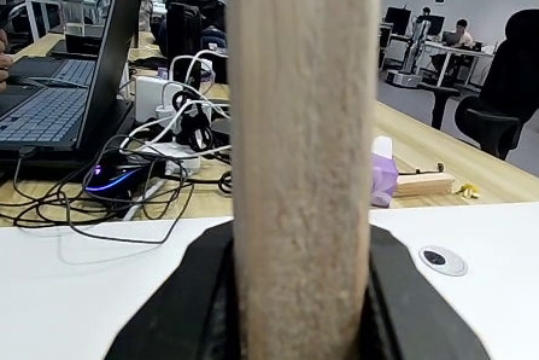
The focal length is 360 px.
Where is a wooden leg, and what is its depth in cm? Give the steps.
Location: (300, 100)
Endpoints: (233, 211), (368, 211)
Size in the image = 368 − 233 = 135 px
True size ≈ 2.3 cm
Distance from the camera = focal length × true size / size in the image = 360 × 2.3 / 135 = 6.1 cm
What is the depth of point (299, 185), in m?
0.061
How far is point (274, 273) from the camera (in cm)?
6.2
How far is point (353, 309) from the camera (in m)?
0.063
